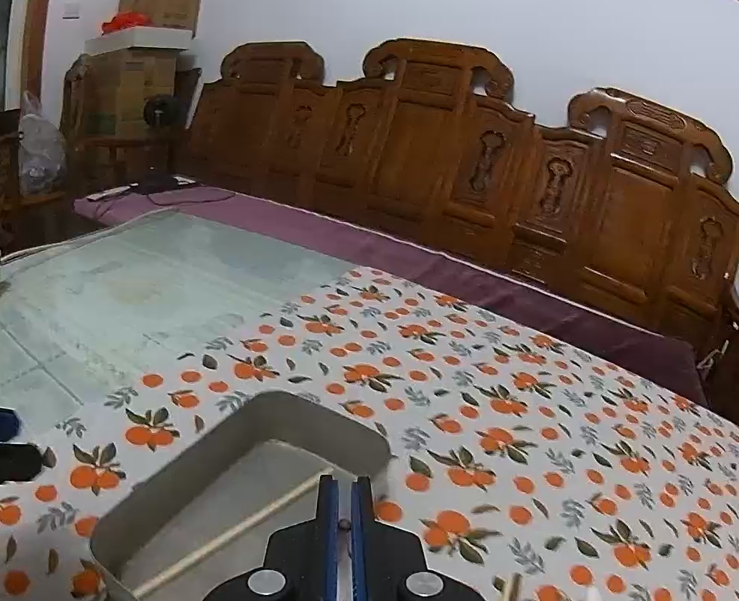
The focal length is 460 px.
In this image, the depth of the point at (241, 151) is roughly 5.7 feet.
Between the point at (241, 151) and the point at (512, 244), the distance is 3.6 feet.
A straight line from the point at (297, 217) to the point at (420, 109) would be 1.8 feet long.
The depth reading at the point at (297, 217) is 4.9 feet.
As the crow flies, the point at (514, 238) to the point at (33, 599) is 4.4 feet.
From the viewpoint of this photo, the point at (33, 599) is 0.6 feet away.
